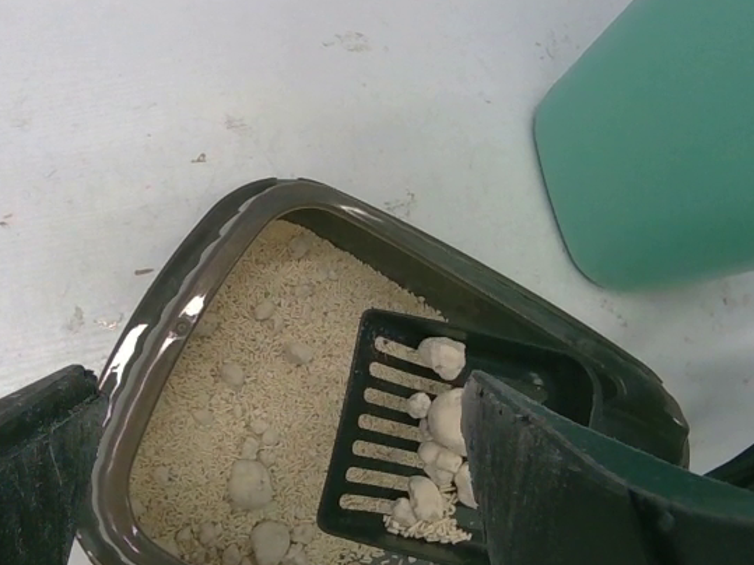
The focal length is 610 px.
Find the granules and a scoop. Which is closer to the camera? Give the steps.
Granules: at (245, 485), depth ≈ 37.4 cm
Scoop: at (390, 437), depth ≈ 25.9 cm
Comparison: 25.9 < 37.4
Closer: scoop
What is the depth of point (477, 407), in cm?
13.6
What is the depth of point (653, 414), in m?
0.382
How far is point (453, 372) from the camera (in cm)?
26.5
